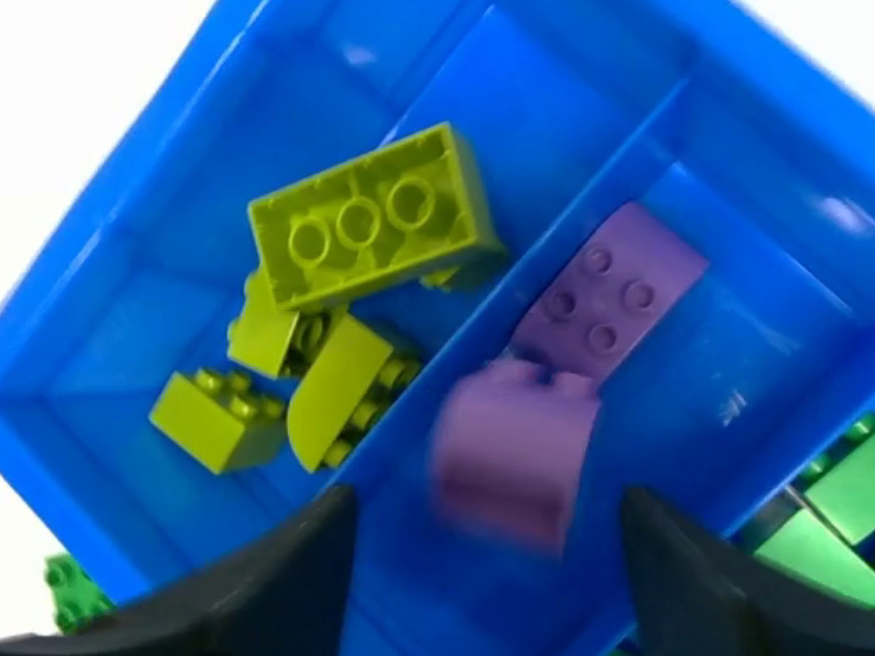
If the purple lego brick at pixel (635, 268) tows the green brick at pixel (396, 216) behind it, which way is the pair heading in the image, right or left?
right
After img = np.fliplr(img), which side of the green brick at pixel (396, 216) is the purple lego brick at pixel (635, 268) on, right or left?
left
